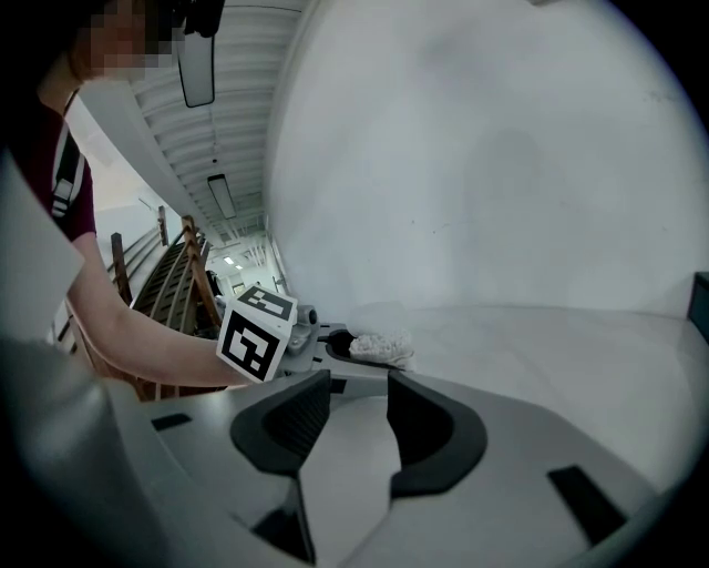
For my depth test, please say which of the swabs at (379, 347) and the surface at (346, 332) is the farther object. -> The surface at (346, 332).
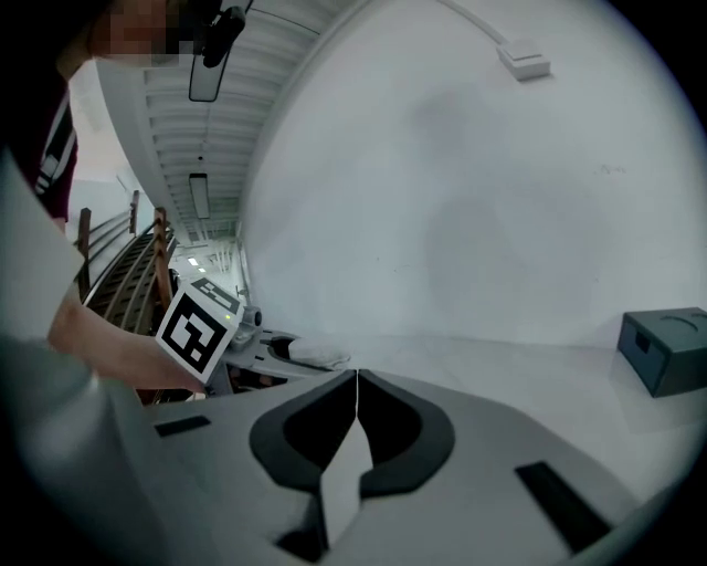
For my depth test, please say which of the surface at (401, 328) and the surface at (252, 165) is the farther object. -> The surface at (252, 165).
